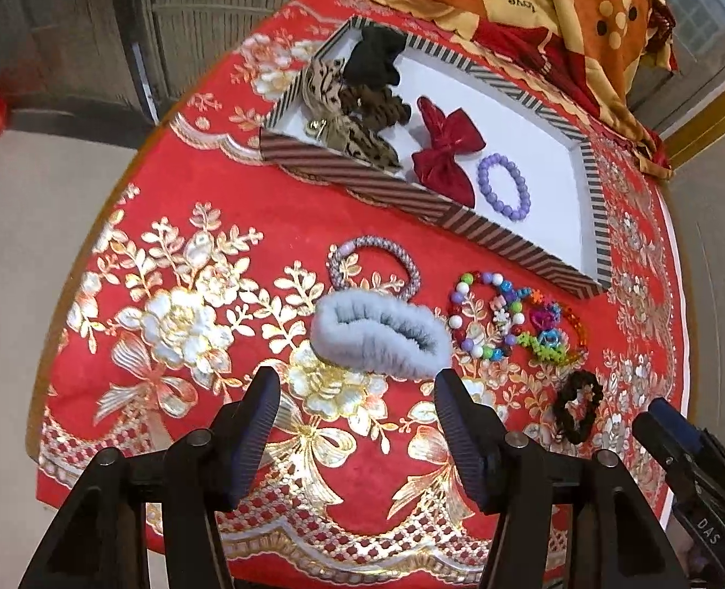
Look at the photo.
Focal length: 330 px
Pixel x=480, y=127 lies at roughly thirty-one centimetres from the camera.
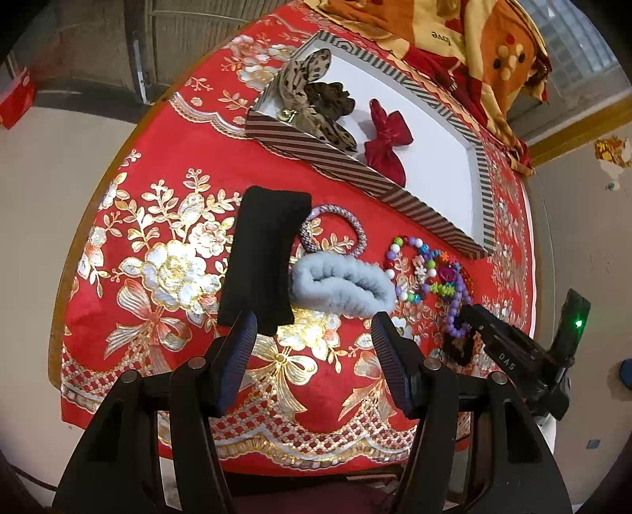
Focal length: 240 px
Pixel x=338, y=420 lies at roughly nineteen centimetres from the camera.
